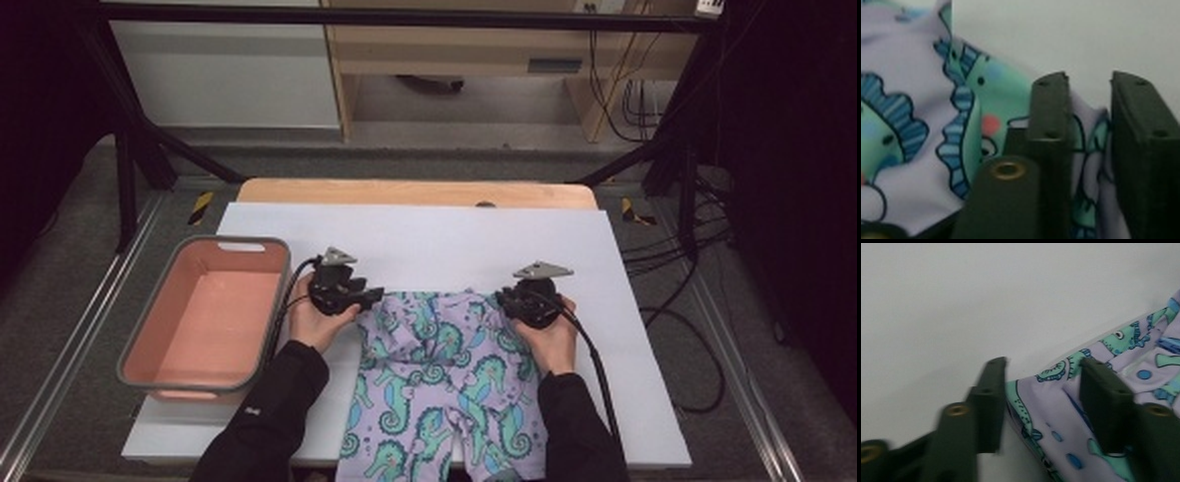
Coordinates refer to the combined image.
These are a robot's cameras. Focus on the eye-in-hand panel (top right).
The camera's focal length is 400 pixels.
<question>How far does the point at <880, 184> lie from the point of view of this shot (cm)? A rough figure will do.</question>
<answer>Around 8 centimeters.</answer>
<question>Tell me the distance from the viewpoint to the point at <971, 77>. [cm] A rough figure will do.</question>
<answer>Around 10 centimeters.</answer>
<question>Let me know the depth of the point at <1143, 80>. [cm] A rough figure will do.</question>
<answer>Around 9 centimeters.</answer>
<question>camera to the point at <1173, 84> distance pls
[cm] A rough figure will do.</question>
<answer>Around 13 centimeters.</answer>
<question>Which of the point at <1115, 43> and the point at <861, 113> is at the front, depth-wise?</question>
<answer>The point at <861, 113>.</answer>
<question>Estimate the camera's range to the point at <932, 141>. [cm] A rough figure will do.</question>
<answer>Around 8 centimeters.</answer>
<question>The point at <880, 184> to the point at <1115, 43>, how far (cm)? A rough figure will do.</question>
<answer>Around 9 centimeters.</answer>
